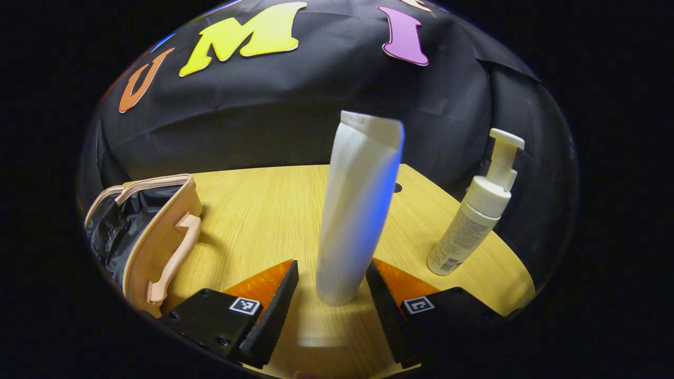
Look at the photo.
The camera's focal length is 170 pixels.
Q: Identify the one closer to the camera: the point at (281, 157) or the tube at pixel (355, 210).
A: tube at pixel (355, 210)
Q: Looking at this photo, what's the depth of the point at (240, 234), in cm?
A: 19.1
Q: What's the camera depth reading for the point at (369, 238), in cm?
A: 7.9
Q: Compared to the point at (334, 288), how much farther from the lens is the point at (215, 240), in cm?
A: 7.2
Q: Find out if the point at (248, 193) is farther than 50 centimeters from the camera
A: Nope
